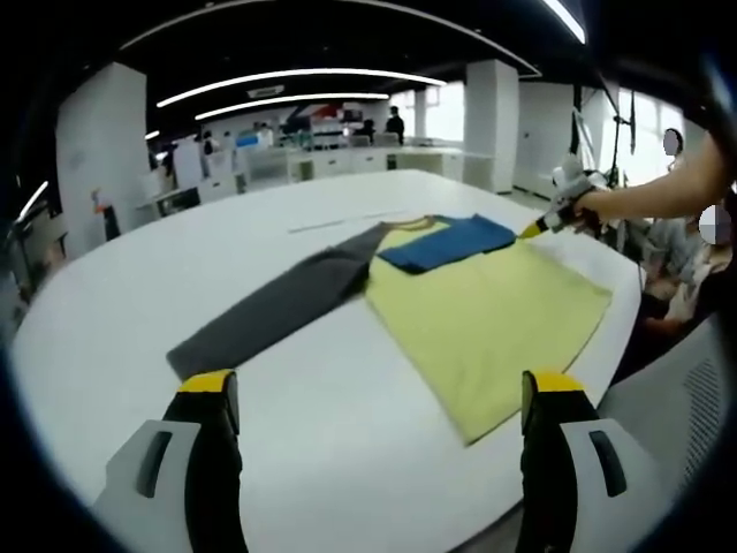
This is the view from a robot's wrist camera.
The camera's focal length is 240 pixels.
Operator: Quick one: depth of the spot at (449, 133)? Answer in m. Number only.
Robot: 4.813
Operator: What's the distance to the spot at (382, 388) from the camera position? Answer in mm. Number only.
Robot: 202
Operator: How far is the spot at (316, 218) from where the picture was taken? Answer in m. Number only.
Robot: 0.584
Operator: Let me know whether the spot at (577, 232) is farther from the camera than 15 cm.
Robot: Yes
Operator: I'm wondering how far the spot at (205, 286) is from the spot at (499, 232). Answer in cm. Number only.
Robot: 57.5
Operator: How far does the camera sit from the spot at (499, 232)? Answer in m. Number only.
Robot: 0.473
